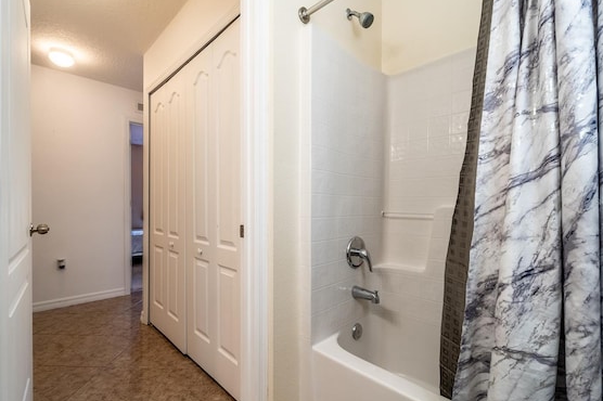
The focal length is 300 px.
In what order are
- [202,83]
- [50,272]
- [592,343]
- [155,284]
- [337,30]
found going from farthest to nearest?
[50,272], [155,284], [202,83], [337,30], [592,343]

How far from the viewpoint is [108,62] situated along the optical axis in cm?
273

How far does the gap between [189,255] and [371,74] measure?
1.59 m

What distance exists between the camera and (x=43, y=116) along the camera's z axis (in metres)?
2.75

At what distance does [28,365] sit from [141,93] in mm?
3046

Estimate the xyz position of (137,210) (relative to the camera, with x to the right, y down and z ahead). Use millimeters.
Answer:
(-3225, 203, 5652)

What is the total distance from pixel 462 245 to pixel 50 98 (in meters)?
3.68

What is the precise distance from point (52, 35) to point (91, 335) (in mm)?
2429

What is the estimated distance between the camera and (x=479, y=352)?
871mm

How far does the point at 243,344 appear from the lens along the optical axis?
1229mm

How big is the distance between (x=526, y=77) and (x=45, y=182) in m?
3.67

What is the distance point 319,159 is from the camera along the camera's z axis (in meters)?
1.34

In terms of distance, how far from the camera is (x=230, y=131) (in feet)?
5.17

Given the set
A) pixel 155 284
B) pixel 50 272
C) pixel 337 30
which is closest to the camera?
pixel 337 30

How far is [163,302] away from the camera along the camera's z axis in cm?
226

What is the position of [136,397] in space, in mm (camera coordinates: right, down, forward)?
(-892, 1060, 1549)

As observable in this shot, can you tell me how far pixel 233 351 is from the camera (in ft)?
5.09

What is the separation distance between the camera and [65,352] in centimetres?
198

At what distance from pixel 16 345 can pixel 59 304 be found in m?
2.47

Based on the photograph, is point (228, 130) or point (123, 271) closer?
point (228, 130)

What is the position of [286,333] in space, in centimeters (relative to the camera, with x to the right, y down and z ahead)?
(-7, 57, 128)

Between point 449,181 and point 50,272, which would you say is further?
point 50,272
